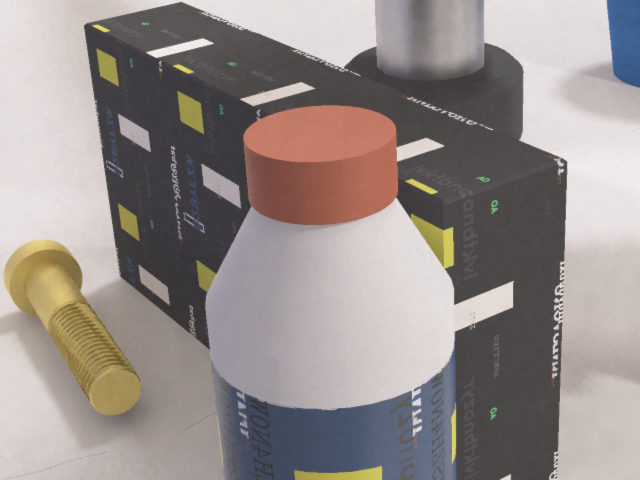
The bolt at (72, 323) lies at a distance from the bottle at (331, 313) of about 16 cm.
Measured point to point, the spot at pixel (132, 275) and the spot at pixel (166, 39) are 9 cm apart.
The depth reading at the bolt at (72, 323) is 38 cm.
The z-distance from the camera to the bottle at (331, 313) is 24 cm.
